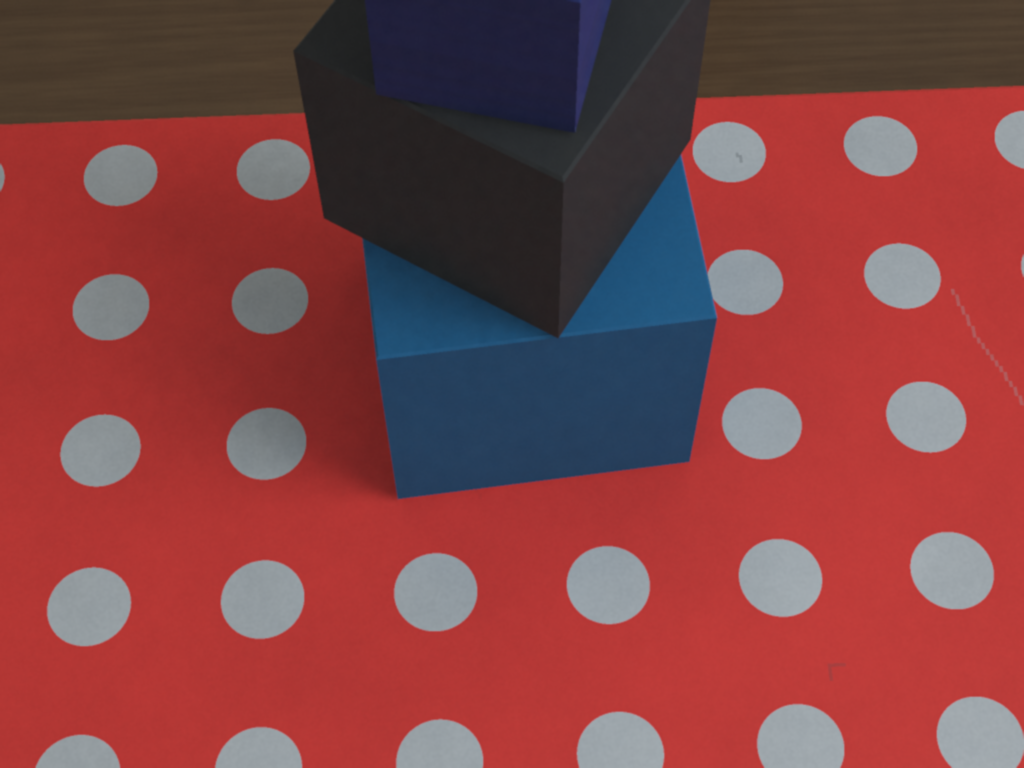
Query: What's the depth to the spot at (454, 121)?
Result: Around 24.9 centimetres
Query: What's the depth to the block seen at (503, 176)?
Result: Around 25.2 centimetres
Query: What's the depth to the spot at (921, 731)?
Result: Around 31.1 centimetres
